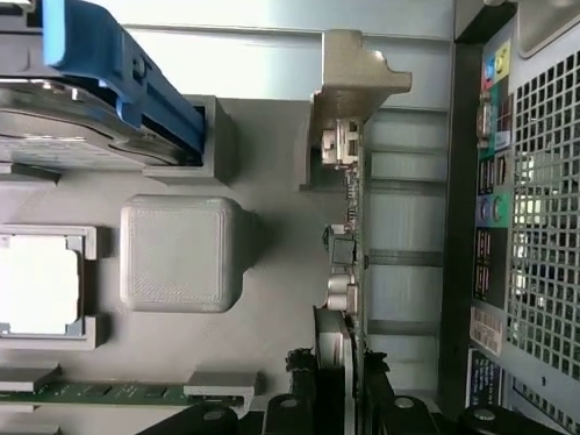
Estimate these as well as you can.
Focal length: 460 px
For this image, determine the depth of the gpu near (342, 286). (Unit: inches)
6.0 in.
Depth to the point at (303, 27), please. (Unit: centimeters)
25.7 cm.
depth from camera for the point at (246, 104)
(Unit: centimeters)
25.4 cm.
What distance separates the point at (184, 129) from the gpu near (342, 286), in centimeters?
8.7 cm.
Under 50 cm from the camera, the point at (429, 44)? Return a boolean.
True
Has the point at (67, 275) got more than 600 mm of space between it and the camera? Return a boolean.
False
